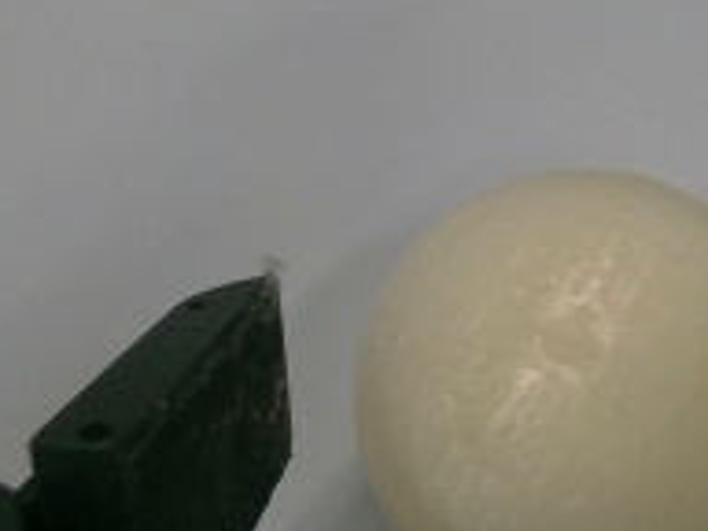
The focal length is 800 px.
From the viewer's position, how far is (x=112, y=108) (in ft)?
0.59

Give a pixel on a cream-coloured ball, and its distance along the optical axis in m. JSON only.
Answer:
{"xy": [588, 403], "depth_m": 0.101}

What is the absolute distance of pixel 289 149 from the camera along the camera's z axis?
169 millimetres

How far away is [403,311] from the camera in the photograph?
0.11 m

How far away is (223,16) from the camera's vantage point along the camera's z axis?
0.19 meters

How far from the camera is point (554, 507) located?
0.326 ft

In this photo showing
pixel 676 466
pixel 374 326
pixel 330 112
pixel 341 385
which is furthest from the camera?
pixel 330 112

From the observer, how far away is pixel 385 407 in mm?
111

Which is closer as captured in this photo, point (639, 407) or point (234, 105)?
point (639, 407)

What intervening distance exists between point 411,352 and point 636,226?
0.120 ft

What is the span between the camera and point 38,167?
0.18 m

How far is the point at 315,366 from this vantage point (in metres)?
0.15

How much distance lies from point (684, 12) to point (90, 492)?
0.16 metres

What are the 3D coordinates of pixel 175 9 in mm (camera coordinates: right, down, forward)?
(-39, -57, 190)

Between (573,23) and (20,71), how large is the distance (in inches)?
4.73

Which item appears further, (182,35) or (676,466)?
(182,35)

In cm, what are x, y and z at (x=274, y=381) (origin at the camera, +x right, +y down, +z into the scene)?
(-0.9, 1.4, 9.6)
